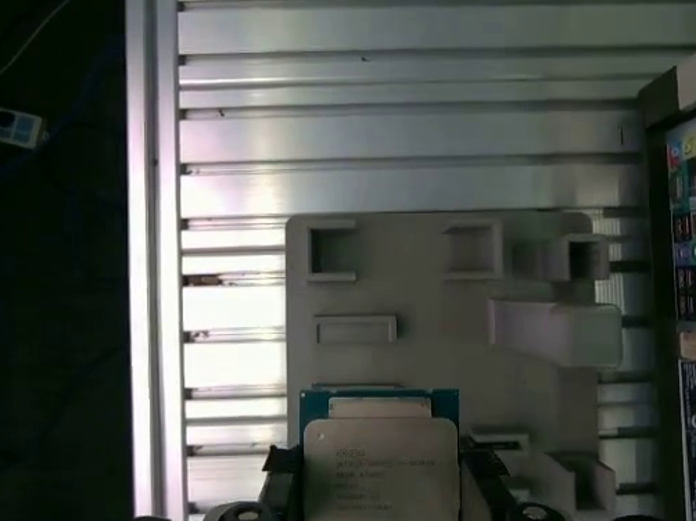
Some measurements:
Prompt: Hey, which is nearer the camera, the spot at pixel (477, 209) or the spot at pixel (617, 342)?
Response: The spot at pixel (617, 342).

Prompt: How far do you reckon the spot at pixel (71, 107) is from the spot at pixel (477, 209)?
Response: Approximately 1116 millimetres.

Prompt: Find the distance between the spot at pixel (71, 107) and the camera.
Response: Approximately 1204 millimetres.

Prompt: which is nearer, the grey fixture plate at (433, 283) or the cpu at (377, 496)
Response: The cpu.

